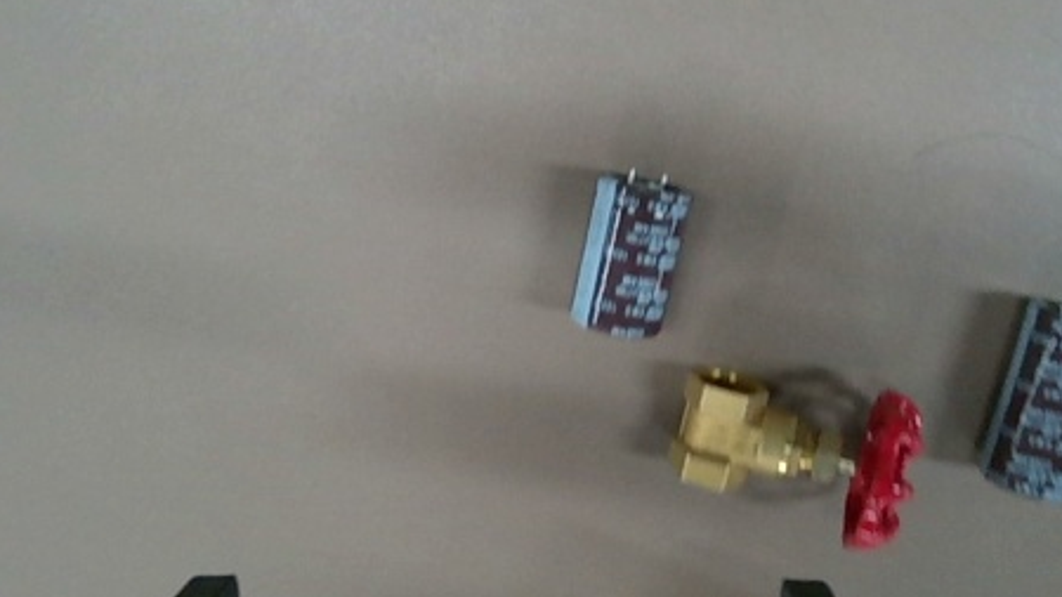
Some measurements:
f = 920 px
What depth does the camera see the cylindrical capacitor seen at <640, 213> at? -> 27 cm
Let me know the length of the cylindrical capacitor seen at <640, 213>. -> 5 cm
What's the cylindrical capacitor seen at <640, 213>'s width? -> 3 cm
